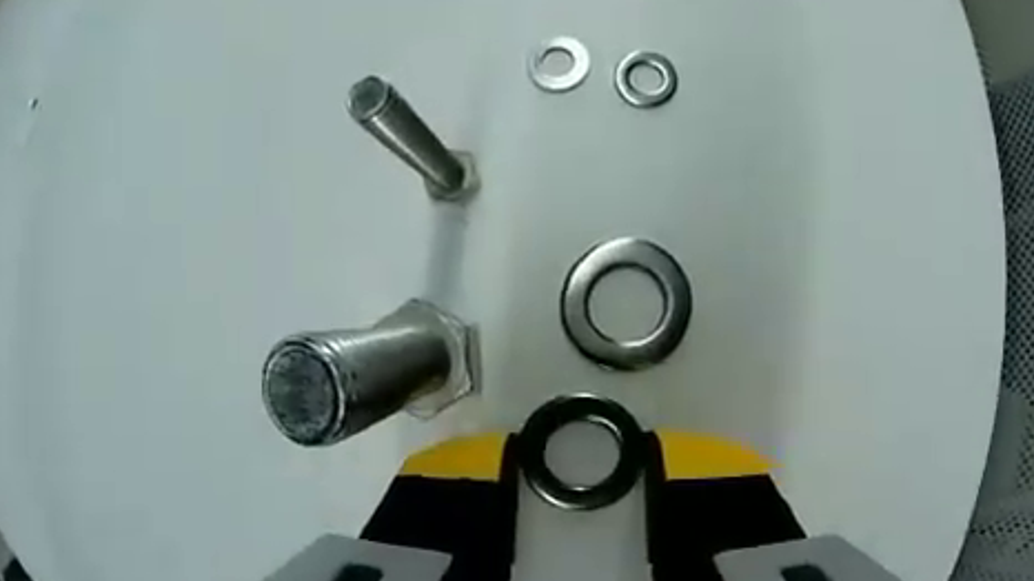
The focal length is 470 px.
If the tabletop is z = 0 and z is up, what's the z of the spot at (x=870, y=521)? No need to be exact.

0 inches

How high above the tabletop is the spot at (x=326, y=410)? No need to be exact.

3 inches

